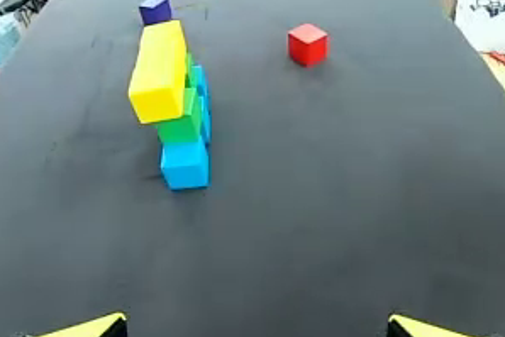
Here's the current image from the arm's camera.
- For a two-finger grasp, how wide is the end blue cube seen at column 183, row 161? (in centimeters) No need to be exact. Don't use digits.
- Three centimetres.
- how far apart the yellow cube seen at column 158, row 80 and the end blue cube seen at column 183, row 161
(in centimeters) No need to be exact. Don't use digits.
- Six centimetres.
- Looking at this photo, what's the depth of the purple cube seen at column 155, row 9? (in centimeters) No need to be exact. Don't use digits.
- Forty-one centimetres.
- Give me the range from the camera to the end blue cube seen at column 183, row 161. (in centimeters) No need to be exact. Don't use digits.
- Twenty-six centimetres.
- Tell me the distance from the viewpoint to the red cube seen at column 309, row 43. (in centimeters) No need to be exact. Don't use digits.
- Thirty-three centimetres.
